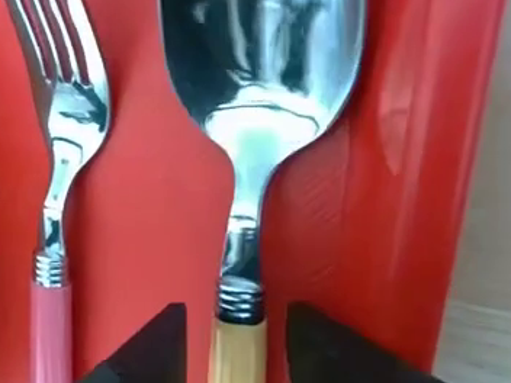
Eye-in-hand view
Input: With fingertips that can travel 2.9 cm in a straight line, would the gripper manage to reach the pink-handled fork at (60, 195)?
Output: No
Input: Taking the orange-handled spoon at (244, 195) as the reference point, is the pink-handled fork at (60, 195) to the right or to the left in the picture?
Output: left
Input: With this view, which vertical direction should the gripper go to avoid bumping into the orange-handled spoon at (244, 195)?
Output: down
